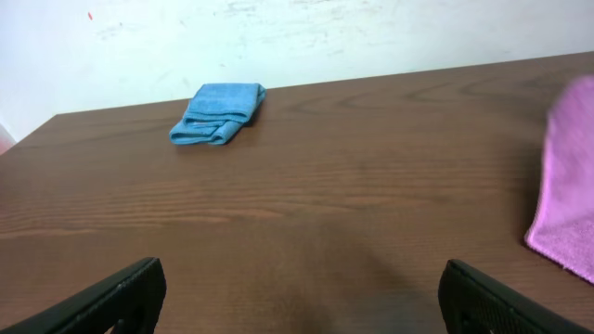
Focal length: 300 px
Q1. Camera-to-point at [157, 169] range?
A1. 43.8 centimetres

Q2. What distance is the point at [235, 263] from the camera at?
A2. 29.2 centimetres

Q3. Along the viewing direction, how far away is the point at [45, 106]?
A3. 69.2 centimetres

